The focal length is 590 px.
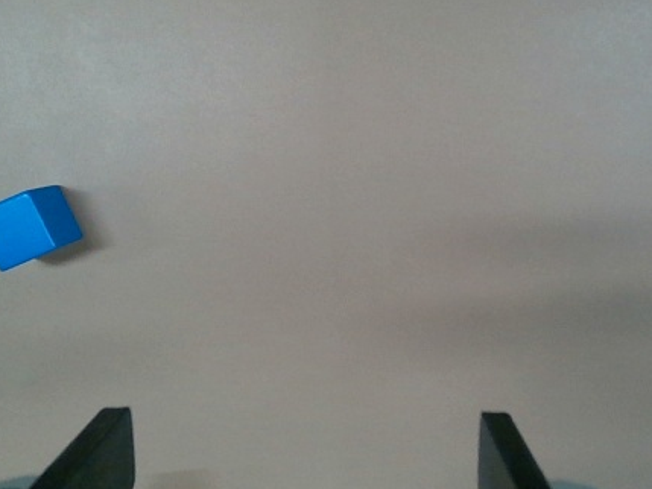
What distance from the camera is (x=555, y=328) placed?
50.8cm

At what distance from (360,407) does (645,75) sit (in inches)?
14.67

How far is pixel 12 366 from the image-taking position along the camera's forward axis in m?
0.533

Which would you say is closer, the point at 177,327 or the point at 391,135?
the point at 391,135

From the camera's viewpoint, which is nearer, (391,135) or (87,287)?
(391,135)

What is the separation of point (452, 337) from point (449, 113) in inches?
7.61

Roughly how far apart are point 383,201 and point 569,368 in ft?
0.727

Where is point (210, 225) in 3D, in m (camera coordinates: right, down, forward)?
(-0.097, -0.017, 0.503)

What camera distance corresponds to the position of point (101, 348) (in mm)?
527

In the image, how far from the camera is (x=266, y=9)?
0.469 meters

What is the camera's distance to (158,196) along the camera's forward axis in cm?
50.0

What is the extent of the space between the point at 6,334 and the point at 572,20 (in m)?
0.550

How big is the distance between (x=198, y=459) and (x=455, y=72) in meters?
0.408

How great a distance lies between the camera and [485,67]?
1.542ft

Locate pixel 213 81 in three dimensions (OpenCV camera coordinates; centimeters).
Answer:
(-9.2, -13.5, 48.1)

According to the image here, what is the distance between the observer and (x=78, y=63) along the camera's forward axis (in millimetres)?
483

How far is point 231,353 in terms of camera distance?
524 millimetres

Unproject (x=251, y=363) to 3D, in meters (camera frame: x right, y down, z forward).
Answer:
(-0.065, 0.104, 0.525)

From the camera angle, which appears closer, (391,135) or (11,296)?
(391,135)

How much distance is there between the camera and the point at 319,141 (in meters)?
0.486

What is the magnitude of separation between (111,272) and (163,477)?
19.5cm
